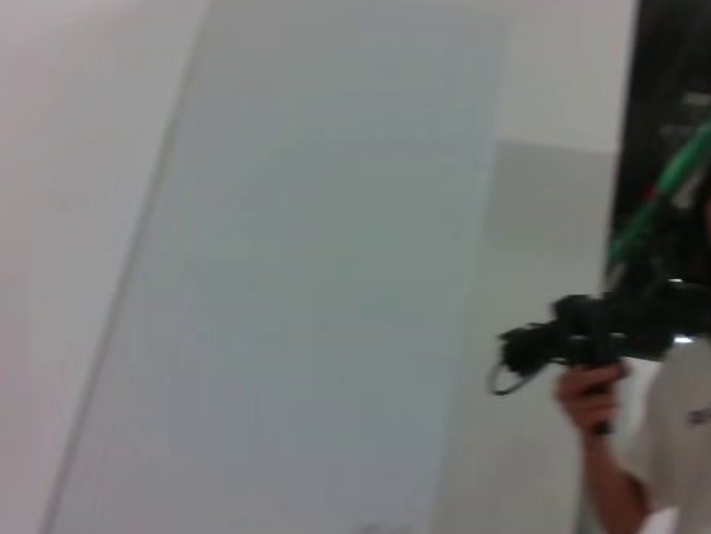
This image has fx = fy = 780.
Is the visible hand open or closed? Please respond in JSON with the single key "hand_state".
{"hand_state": "closed"}
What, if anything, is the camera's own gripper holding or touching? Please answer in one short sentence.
The camera's own gripper is not visible, and nothing is seen being held or touched by it.
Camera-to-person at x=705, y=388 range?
107.0 cm
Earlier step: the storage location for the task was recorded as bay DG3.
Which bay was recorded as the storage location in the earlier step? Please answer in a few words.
Bay DG3.
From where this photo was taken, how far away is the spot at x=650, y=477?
113.5 cm
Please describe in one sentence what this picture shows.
The blurred picture shows a large pale panel against a whitish background, with a partly visible person in a light shirt at the right holding a black device, and a green bar-like object behind.
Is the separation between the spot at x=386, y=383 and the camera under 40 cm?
No
